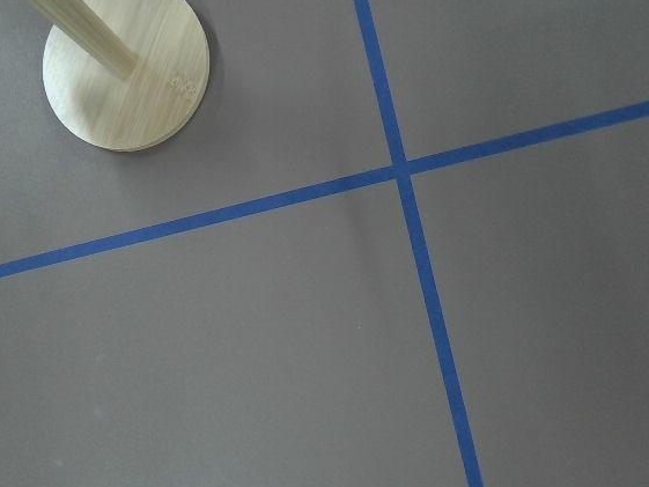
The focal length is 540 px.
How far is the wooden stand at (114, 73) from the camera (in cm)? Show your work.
Real span: about 12.7 cm
Opposite edges: (43, 73), (207, 73)
Span in the image = 207 - 43 = 164 px
Depth = focal length * real span / span in the image = 540 * 12.7 / 164 = 41.8 cm
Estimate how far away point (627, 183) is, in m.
0.363
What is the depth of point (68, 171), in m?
0.416
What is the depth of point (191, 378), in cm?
40.4
